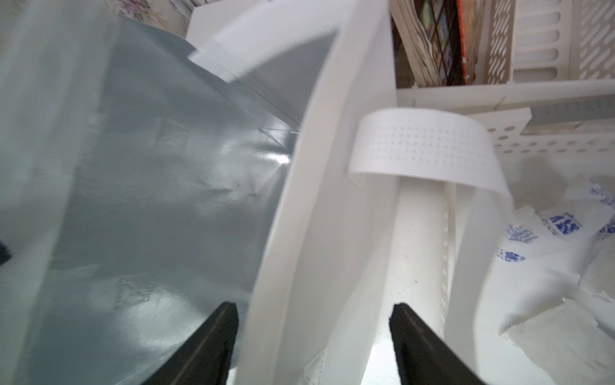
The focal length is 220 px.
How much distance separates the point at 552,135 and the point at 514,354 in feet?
0.71

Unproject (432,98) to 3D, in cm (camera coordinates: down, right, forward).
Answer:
(-9.6, 13.6, 23.8)

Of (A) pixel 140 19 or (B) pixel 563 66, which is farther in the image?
(A) pixel 140 19

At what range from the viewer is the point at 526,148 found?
23.8 cm

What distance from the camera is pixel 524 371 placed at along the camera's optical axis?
0.731 feet

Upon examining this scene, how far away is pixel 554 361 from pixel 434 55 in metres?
0.30

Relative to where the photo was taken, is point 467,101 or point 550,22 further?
point 550,22

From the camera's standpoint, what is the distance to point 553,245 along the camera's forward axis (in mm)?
201

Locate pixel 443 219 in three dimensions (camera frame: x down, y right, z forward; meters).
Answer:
(0.033, 0.170, 0.273)

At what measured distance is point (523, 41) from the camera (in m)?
0.28

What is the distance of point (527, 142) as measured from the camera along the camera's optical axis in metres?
0.23

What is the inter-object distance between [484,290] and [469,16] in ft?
0.88

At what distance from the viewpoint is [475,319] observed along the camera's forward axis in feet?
0.80

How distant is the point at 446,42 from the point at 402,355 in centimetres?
26.2

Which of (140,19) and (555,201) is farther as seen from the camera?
(140,19)

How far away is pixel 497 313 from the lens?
23.9 cm

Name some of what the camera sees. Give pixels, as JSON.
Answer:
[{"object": "strap handle", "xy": [422, 147]}]

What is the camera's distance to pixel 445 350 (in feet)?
0.20
